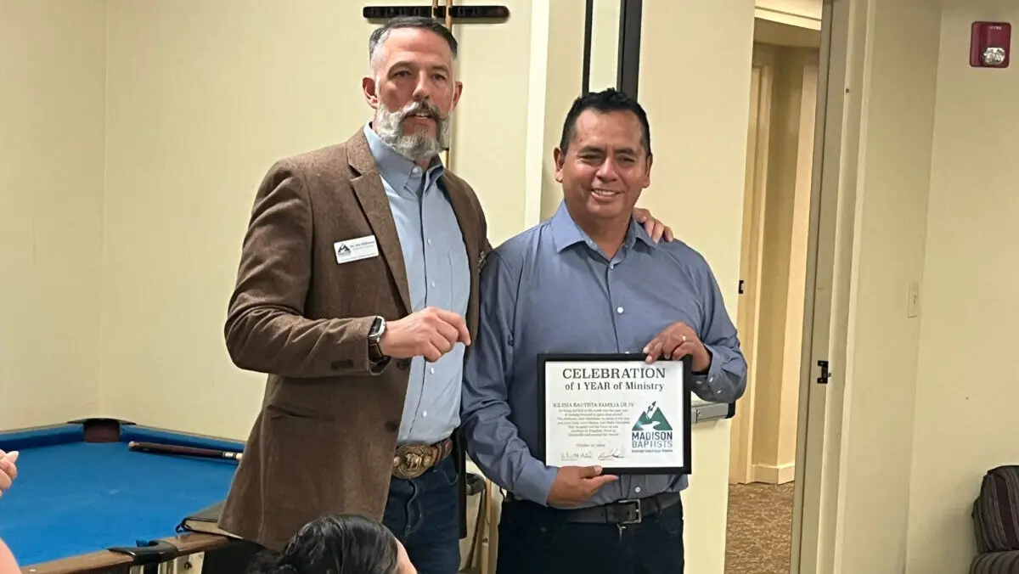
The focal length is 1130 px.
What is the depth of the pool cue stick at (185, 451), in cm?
338.1
